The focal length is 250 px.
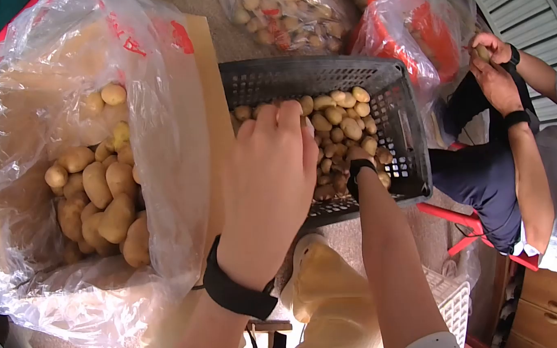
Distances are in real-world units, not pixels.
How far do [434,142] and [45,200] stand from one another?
1.21 meters

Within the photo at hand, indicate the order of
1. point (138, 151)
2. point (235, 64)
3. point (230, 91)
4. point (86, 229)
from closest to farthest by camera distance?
point (138, 151) < point (86, 229) < point (235, 64) < point (230, 91)

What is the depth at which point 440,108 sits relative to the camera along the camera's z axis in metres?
0.80

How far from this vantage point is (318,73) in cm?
54.4

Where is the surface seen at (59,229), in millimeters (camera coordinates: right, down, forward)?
(-403, 97, 324)

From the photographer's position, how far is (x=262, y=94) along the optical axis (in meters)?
0.62

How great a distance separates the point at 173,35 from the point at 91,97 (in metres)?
0.26

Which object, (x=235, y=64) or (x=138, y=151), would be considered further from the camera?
(x=235, y=64)

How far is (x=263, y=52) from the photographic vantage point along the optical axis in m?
0.75

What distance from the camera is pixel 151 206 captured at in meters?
0.25

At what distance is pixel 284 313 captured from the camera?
2.360ft

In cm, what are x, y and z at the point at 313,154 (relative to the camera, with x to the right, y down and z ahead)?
(3.0, -1.7, 21.5)

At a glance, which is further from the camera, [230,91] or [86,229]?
[230,91]

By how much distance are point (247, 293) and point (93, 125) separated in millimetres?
453

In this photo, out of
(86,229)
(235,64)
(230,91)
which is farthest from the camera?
(230,91)

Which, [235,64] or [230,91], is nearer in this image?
[235,64]

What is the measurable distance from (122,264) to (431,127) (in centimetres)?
106.7

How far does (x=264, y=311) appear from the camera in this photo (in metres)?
0.16

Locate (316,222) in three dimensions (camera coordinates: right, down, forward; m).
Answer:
(0.077, 0.095, 0.491)

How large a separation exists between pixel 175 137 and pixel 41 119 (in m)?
0.33

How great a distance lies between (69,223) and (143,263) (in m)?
0.19

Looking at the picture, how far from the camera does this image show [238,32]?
2.406 ft

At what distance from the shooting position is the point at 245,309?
6.35 inches
